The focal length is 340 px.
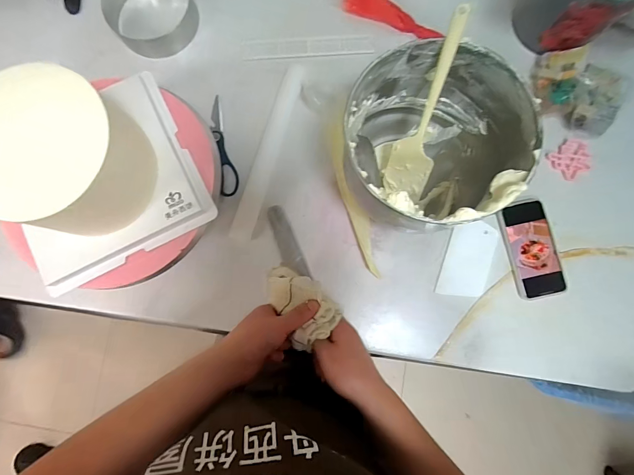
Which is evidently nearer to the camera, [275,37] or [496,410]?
[275,37]

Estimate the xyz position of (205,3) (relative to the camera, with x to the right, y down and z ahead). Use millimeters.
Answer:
(-212, -445, 648)

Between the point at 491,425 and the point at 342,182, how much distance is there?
1.404 meters

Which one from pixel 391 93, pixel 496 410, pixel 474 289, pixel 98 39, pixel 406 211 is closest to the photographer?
pixel 406 211

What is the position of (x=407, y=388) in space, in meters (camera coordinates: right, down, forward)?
(0.416, 0.690, 1.558)

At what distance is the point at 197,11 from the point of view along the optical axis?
63.2cm

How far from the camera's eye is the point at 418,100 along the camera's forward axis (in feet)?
1.688

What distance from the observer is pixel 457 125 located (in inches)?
20.69

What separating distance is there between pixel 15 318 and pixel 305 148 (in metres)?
1.480

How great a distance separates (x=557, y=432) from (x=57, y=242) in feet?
5.596

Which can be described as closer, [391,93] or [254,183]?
[391,93]

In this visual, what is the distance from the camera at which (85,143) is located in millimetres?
340

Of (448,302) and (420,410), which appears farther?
(420,410)

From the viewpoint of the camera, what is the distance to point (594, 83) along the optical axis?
0.550 meters

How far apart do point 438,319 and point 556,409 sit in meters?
1.161

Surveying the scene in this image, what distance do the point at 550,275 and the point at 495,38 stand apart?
16.75 inches

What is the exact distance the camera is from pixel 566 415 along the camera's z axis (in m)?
1.298

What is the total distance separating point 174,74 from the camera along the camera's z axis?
24.46 inches

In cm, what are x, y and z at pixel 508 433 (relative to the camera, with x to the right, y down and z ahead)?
(78.6, 80.4, 139.4)

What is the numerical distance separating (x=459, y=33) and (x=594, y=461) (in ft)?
5.396

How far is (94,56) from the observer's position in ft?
2.035

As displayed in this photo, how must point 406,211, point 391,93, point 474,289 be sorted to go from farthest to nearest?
1. point 474,289
2. point 391,93
3. point 406,211

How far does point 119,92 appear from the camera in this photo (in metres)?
0.458
